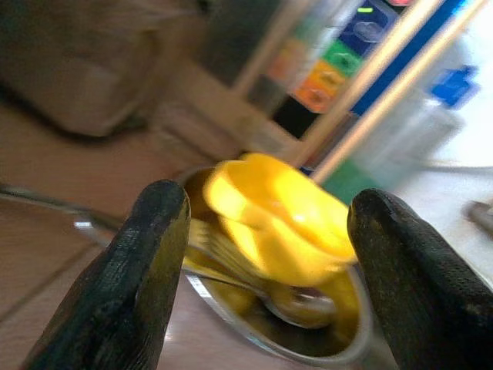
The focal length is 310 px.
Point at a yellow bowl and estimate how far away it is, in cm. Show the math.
Position in the image: (283, 221)
Endpoints: (230, 161), (333, 271)
Apparent size = √((333 - 230)² + (271 - 161)²) = 151 px
Actual size ≈ 9.6 cm
Distance = focal length · actual size / apparent size = 310 · 9.6 / 151 = 19.7 cm
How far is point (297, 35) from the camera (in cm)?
26.7
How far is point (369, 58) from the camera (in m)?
0.27
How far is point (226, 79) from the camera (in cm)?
28.3
